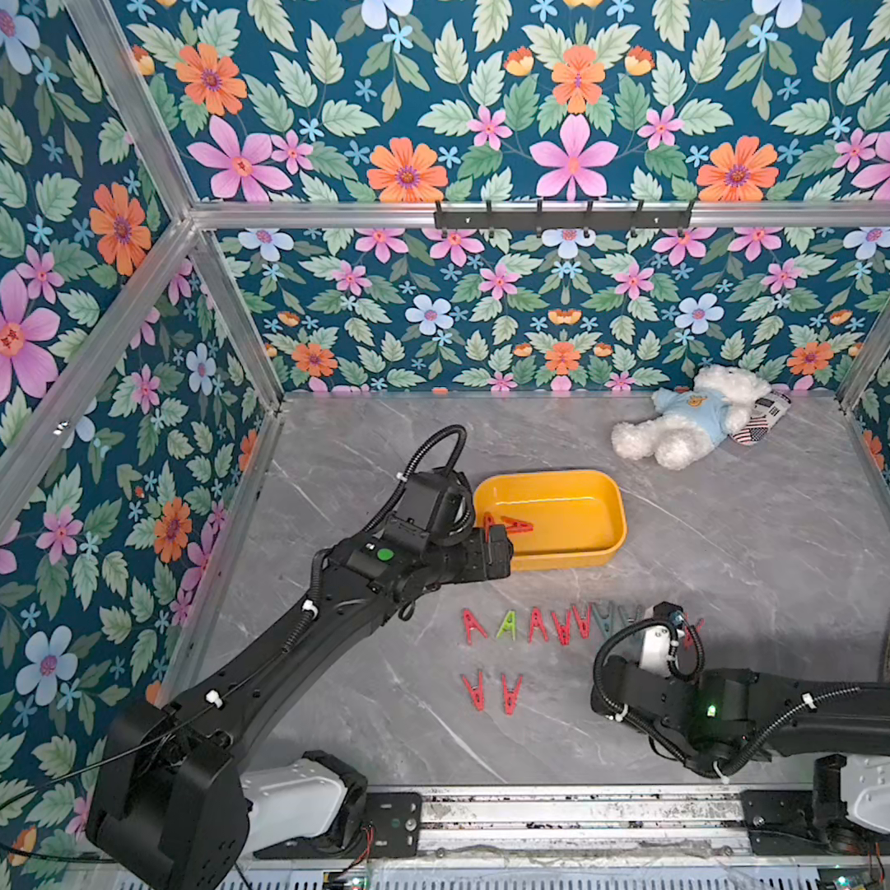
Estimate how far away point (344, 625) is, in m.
0.521
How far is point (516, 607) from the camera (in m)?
0.944
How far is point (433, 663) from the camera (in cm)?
89.3
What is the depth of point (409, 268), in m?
1.046
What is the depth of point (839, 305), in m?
1.102
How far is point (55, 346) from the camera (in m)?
0.718
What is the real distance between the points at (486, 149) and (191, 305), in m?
0.548
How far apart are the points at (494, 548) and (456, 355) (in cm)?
54.5
